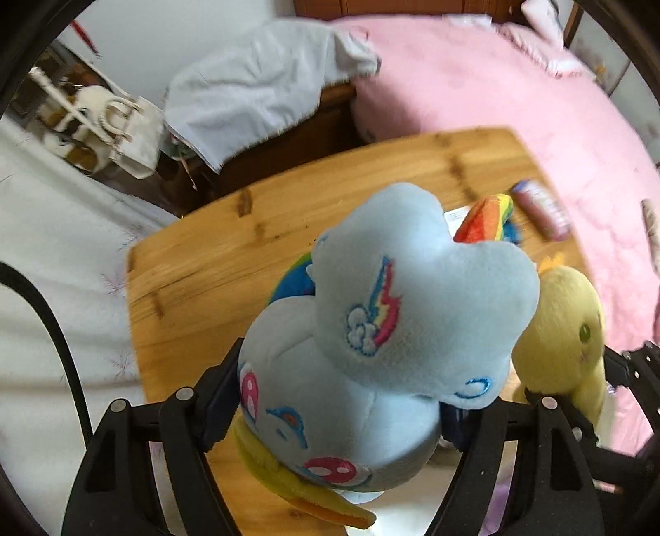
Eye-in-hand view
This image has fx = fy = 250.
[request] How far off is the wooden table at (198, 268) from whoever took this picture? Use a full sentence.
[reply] Looking through the camera, the wooden table at (198, 268) is about 28.4 cm away.
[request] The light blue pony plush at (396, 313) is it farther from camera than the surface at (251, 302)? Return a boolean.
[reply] false
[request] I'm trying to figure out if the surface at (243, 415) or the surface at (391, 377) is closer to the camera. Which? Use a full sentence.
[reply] Between the surface at (391, 377) and the surface at (243, 415), the nearer to the camera turns out to be the surface at (391, 377).
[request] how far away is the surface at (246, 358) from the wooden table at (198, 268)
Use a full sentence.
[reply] In the real scene, the wooden table at (198, 268) and the surface at (246, 358) are separated by 24.2 cm, point to point.
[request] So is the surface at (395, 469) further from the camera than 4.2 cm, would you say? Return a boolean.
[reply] true
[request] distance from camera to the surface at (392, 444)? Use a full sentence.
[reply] From the viewpoint of this photo, the surface at (392, 444) is 6.3 cm away.
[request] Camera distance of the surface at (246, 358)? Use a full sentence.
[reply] In camera coordinates, the surface at (246, 358) has a depth of 8.5 cm.
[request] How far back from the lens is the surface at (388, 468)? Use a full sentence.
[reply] The surface at (388, 468) has a depth from the camera of 6.4 cm.
